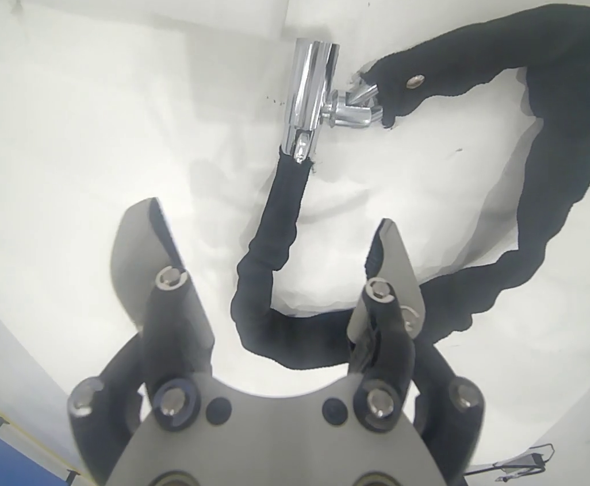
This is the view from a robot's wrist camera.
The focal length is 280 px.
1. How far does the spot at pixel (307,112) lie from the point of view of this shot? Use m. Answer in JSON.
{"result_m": 0.114}
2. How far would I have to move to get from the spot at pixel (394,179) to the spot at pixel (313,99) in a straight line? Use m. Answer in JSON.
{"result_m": 0.064}
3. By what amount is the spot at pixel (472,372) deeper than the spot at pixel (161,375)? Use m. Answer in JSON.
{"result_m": 0.174}
